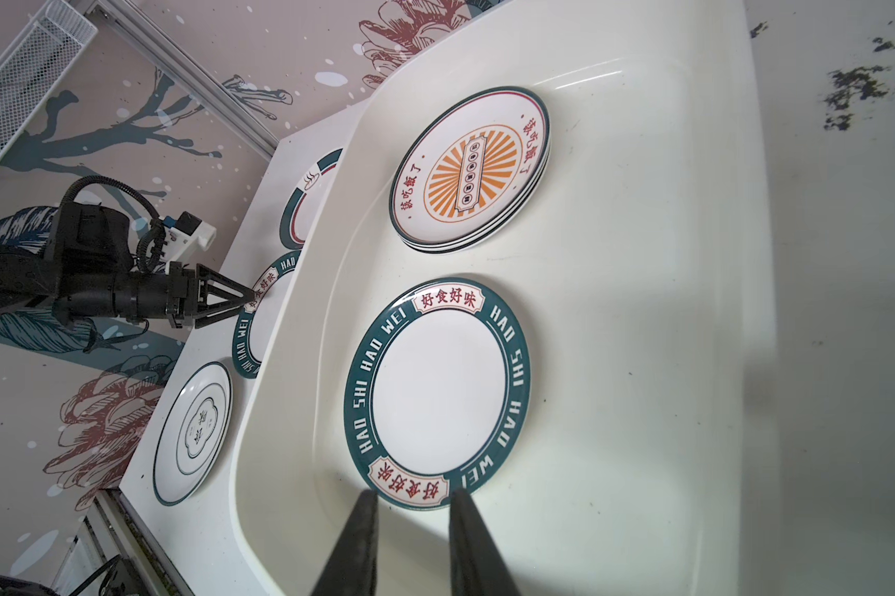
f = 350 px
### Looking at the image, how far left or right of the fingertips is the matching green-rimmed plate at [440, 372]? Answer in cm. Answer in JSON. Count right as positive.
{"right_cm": 2.6}

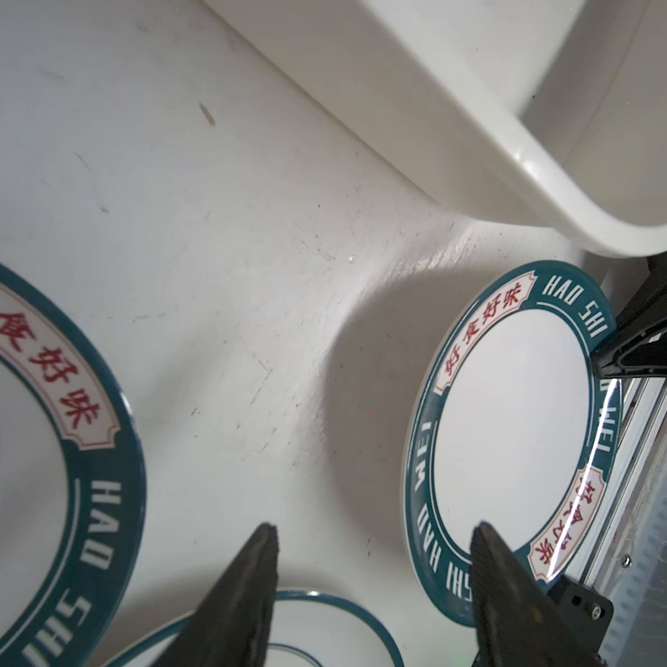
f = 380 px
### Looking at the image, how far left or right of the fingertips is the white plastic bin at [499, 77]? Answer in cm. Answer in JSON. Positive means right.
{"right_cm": 7.0}

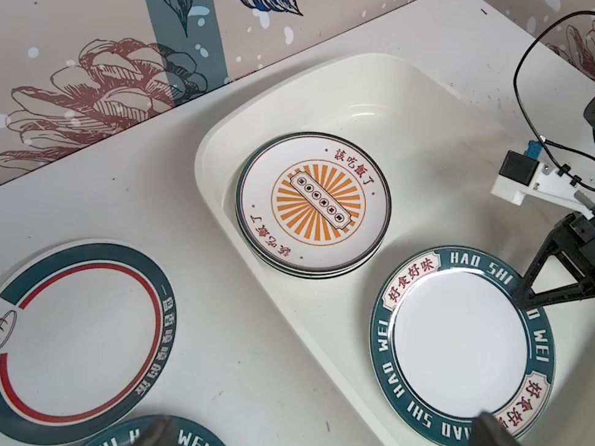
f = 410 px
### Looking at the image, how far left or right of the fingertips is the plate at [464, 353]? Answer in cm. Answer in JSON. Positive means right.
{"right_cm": 15.4}

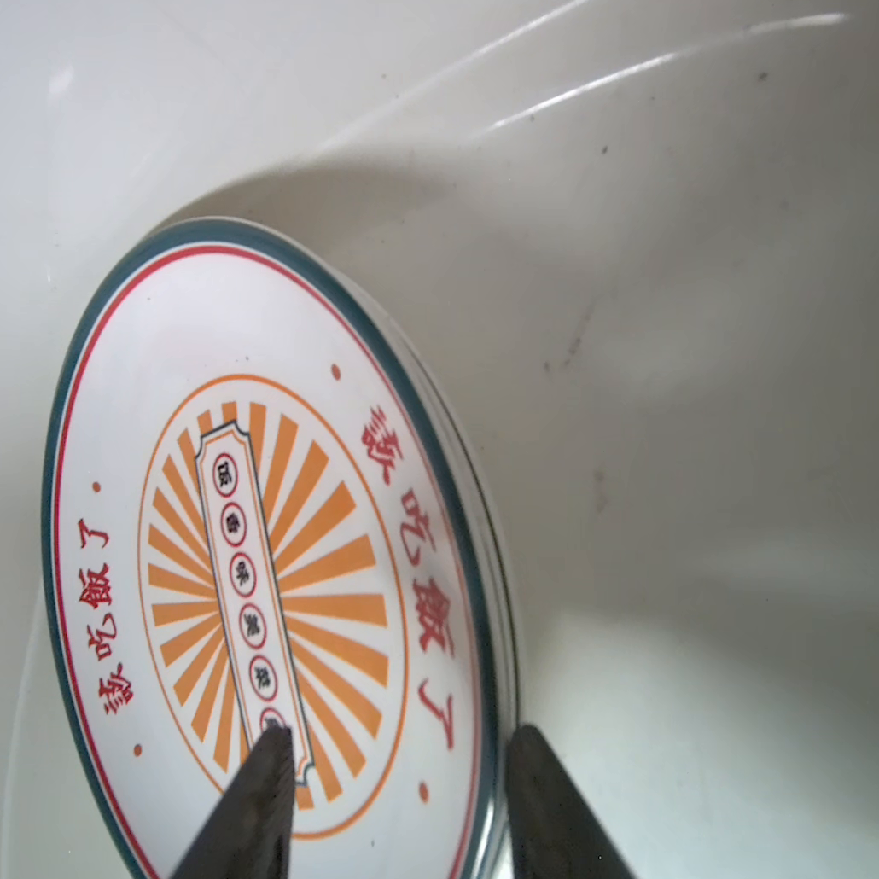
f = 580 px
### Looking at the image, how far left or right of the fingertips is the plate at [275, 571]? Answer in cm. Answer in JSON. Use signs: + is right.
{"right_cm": -3.0}

